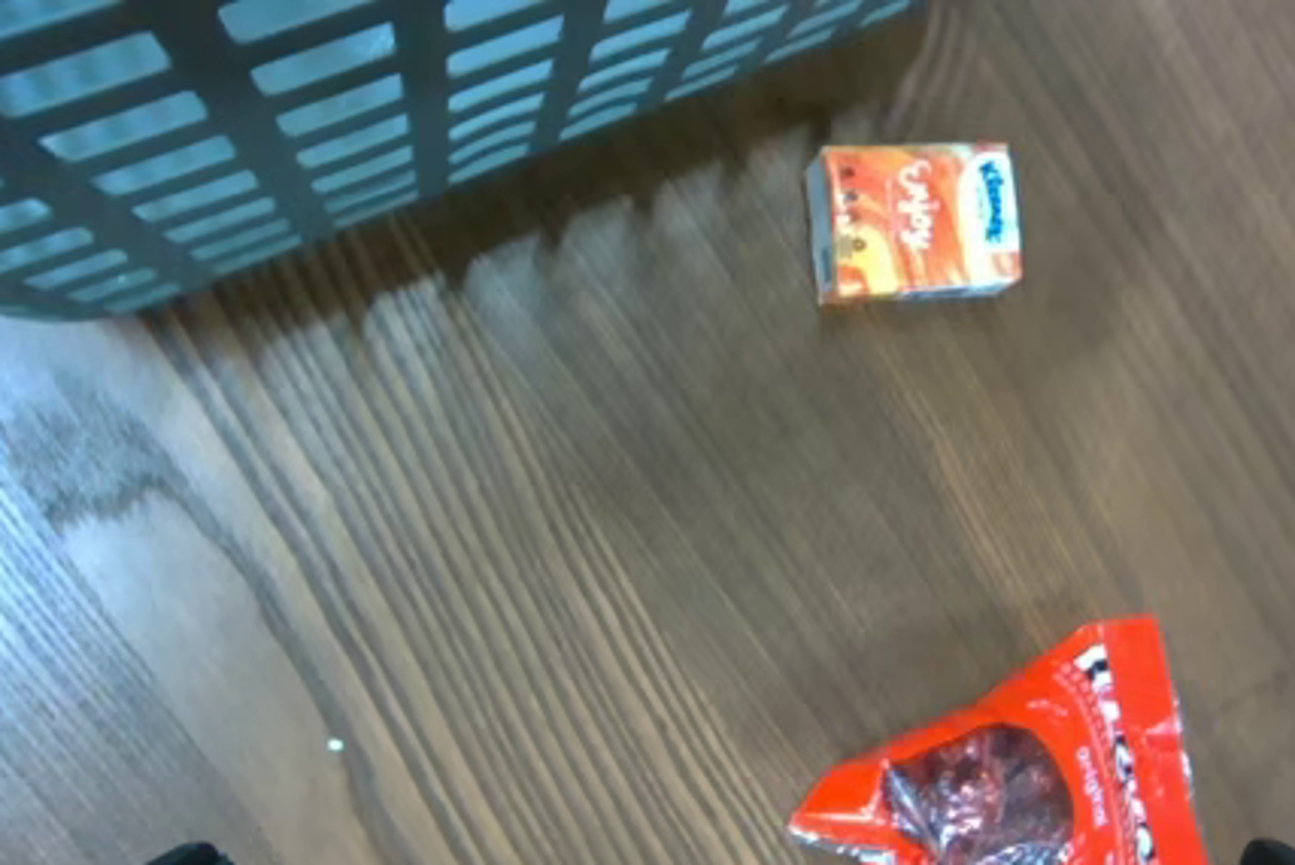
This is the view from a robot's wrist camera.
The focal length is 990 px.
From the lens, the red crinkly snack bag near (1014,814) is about 13.6 in away.
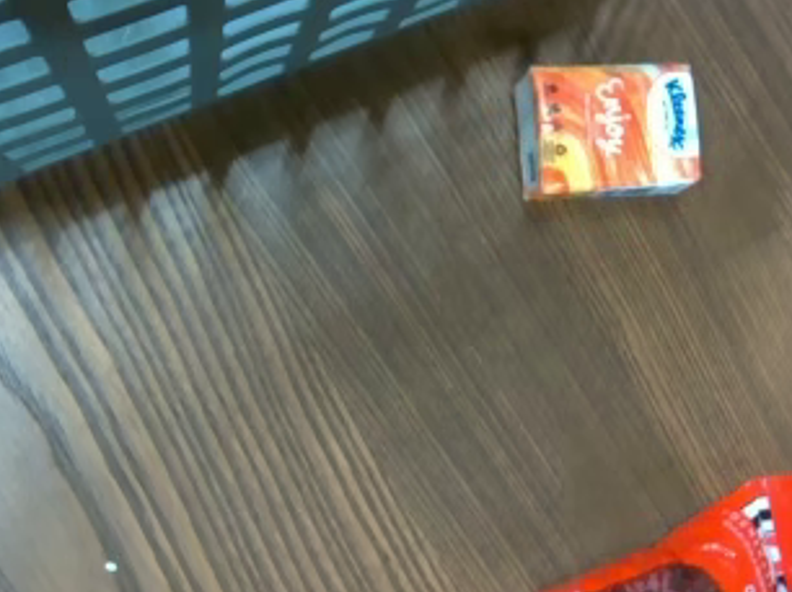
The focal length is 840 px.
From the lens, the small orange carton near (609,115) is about 13.8 in away.
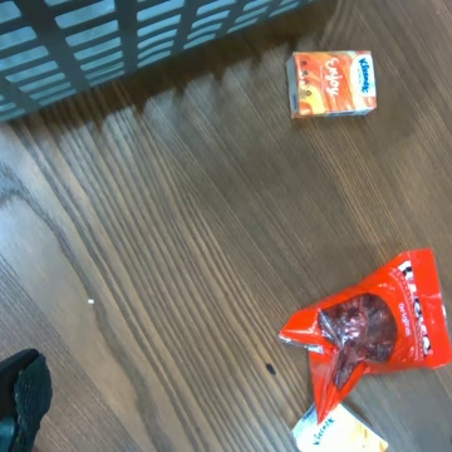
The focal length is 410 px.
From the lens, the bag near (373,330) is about 13.4 in away.
